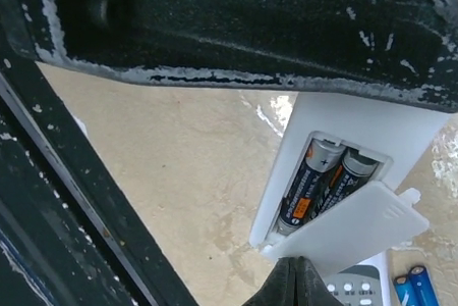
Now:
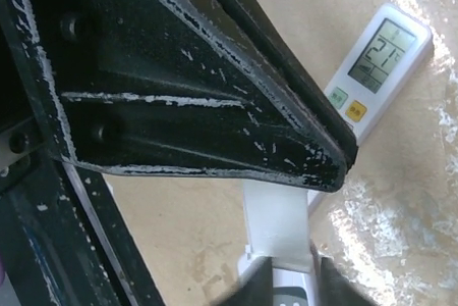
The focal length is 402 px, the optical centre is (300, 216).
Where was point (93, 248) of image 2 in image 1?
[65, 205]
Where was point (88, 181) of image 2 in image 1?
[37, 109]
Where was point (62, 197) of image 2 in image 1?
[4, 136]
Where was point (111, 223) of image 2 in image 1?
[83, 169]
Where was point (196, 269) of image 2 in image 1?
[220, 235]
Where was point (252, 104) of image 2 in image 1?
moved
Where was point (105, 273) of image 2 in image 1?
[88, 237]
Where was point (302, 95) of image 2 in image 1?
moved
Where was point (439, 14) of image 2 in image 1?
out of view
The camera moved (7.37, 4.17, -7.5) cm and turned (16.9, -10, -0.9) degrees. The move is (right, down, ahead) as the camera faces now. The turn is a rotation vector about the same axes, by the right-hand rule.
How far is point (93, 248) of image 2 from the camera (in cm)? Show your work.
Match in image 1: (65, 205)
Lens distortion: small
Without the rotation = (65, 205) rotated by (-16.9, 10, 0.9) degrees = (145, 319)
Shift in y = 319 − 248 = 71 px
Pixels from centre = 319 − 216 = 103 px
Depth = (focal length × move down − pixels from centre × move ahead) ÷ shift = (402 × 4.17 − 103 × (-7.5)) ÷ 71 = (1676.34 − (-772.5)) ÷ 71 = 2448.84 ÷ 71 = 34.5 cm
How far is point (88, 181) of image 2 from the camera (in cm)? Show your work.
Match in image 1: (37, 109)
Lens distortion: small
Without the rotation = (37, 109) rotated by (-16.9, 10, 0.9) degrees = (135, 231)
Shift in y = 231 − 181 = 50 px
Pixels from centre = 231 − 216 = 15 px
Depth = (focal length × move down − pixels from centre × move ahead) ÷ shift = (402 × 4.17 − 15 × (-7.5)) ÷ 50 = (1676.34 − (-112.5)) ÷ 50 = 1788.84 ÷ 50 = 35.8 cm
